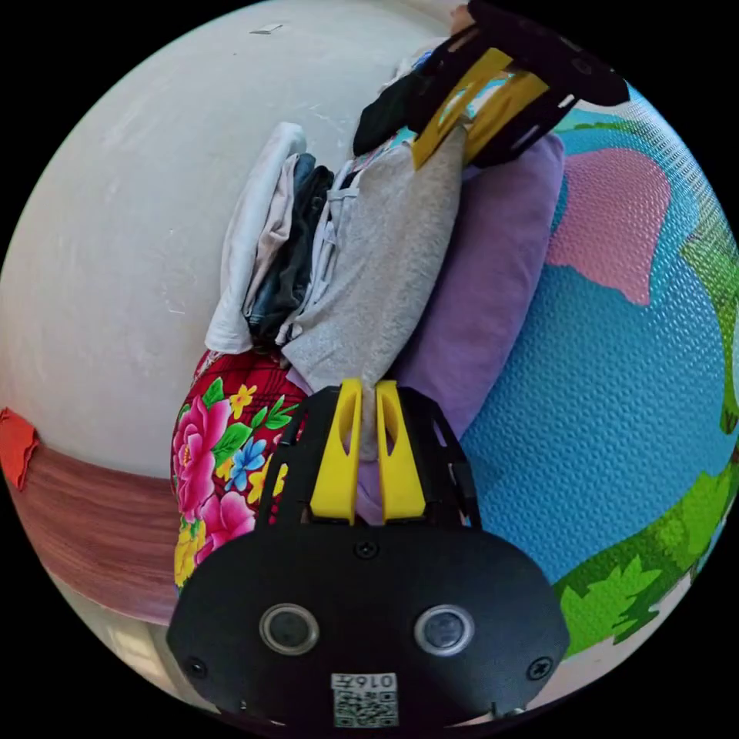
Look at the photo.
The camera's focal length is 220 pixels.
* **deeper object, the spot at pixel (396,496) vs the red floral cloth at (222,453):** red floral cloth at (222,453)
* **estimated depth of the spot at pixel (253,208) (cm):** 23
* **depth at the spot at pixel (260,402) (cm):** 31
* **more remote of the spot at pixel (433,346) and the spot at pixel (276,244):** spot at pixel (276,244)
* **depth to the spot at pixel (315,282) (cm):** 30
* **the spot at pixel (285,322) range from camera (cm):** 32
